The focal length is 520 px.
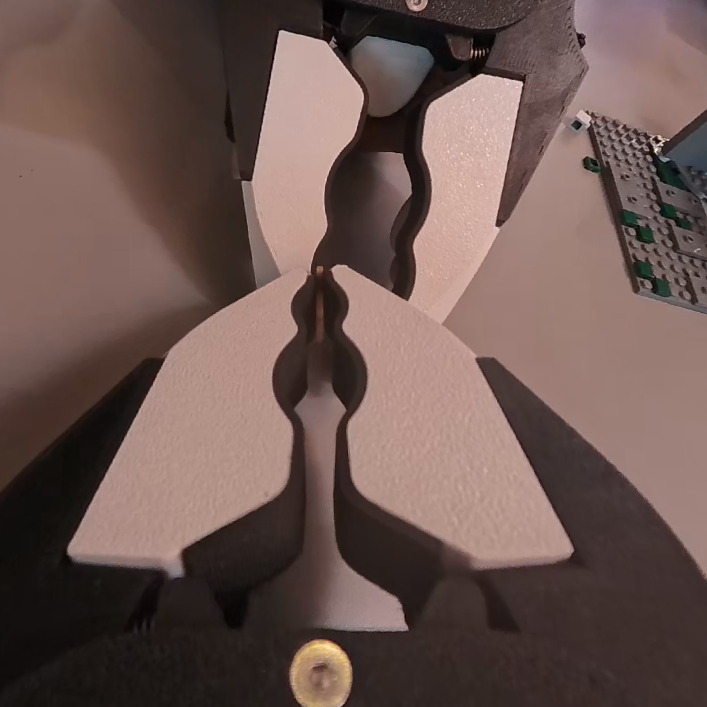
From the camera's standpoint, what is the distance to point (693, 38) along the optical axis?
428mm

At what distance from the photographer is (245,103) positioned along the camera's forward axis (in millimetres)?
135

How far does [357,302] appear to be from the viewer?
11.1 cm

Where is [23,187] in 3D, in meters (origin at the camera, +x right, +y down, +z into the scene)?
(-0.108, -0.055, 0.160)

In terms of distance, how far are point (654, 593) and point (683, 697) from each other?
0.011m

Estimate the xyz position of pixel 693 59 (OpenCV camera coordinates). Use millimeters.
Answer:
(265, -234, 410)

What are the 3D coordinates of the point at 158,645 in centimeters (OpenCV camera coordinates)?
(-2.0, 2.8, 5.3)

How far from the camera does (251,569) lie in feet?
0.239

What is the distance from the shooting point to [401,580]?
0.075 meters

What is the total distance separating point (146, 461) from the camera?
0.249 ft

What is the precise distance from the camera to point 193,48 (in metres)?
0.212

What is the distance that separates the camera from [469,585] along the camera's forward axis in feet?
0.210

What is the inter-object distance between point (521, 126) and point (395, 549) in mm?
124

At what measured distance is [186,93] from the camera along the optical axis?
201 mm
